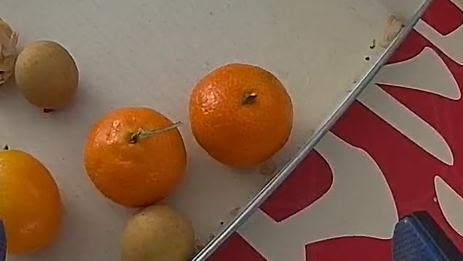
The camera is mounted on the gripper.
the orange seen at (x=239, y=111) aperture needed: 3.6 cm
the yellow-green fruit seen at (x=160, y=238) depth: 14.5 cm
